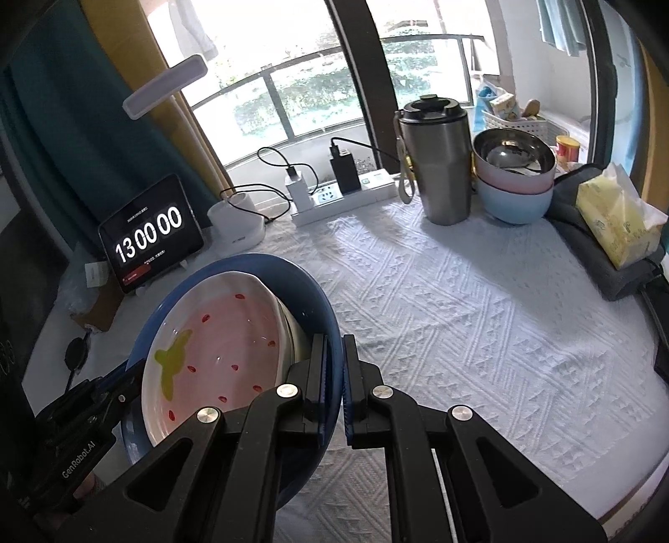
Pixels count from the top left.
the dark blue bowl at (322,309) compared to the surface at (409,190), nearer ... the dark blue bowl at (322,309)
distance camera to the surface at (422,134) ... 25cm
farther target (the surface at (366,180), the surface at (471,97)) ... the surface at (471,97)
